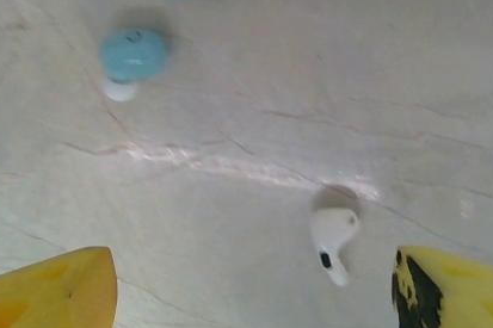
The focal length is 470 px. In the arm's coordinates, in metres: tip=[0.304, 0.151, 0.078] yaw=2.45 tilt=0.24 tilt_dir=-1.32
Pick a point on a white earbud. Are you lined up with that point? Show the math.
White earbud: pixel (333, 237)
Spot straight below the gripper: (291, 138)
Error right in the image ≈ 0.015 m
Error up in the image ≈ -0.036 m
Image right, in the arm's axes = (cos(yaw), sin(yaw)) = (cos(2.45), sin(2.45)) = (-0.770, 0.638)
Image up, in the arm's axes = (-sin(yaw), cos(yaw)) = (-0.638, -0.770)
Move = error right × image right + error up × image up = 0.015 × (-0.770, 0.638) + (-0.036) × (-0.638, -0.770) = (0.011, 0.037) m
Goal = tip + move = (0.304, 0.151) + (0.011, 0.037) = (0.315, 0.188) m
Length of the move = √(0.011² + 0.037²) = 0.039 m
Lined up (within 0.02 m)? 0.039 ≥ 0.02, so no
